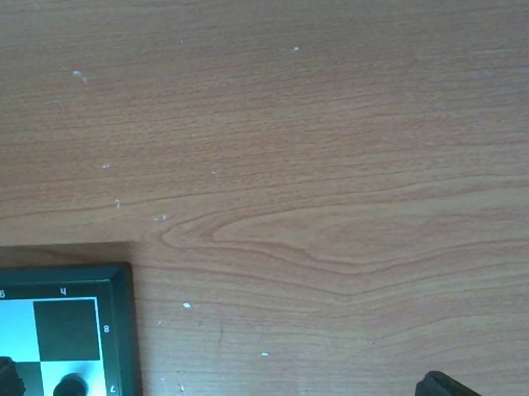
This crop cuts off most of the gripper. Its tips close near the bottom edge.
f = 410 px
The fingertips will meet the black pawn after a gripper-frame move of 7 cm to the left, 8 cm down and 8 cm forward.
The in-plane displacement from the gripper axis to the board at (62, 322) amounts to 8 cm to the left and 5 cm down.
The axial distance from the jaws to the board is 9 cm.
